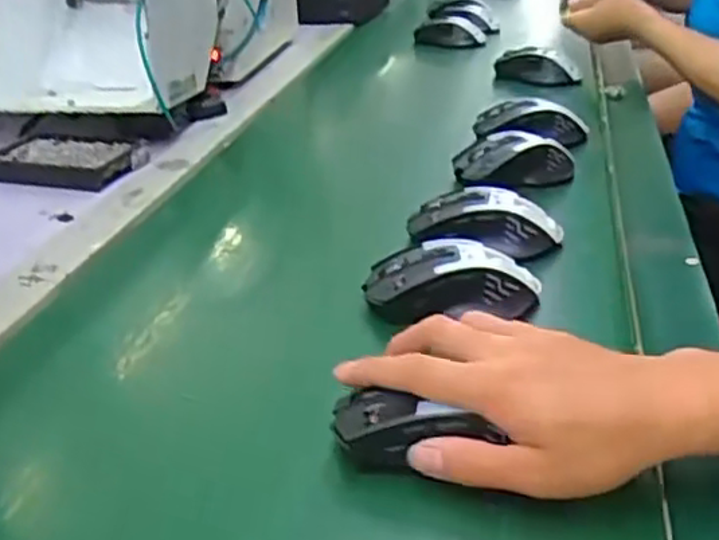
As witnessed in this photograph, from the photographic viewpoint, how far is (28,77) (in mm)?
961

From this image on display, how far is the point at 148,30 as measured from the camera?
2.615ft

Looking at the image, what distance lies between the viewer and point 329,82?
1.249 meters

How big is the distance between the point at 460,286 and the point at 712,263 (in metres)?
0.632

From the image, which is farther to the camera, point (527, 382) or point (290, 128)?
point (290, 128)

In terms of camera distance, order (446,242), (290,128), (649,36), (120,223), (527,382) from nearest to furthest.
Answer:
(527,382) < (446,242) < (120,223) < (649,36) < (290,128)

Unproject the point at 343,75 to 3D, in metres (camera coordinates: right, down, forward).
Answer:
(-0.026, -0.314, 1.304)

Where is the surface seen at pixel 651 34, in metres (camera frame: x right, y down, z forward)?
(0.368, -0.298, 1.016)

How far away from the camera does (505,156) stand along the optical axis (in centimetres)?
72.0

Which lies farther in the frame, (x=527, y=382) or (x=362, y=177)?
(x=362, y=177)

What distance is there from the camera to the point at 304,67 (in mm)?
1241

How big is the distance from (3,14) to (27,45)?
0.043m

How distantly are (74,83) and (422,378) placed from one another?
2.419 ft

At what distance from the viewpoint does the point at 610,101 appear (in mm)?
919

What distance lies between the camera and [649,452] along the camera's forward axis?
13.85 inches

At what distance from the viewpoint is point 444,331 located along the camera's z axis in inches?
16.55

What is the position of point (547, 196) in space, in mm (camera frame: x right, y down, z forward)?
(163, -63, 696)

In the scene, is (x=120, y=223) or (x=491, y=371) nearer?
(x=491, y=371)

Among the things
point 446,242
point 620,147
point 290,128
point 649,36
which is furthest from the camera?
point 290,128

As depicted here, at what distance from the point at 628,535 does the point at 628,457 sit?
39 millimetres

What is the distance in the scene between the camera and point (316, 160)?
1202mm

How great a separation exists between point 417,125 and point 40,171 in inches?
25.44

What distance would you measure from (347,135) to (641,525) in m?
0.933
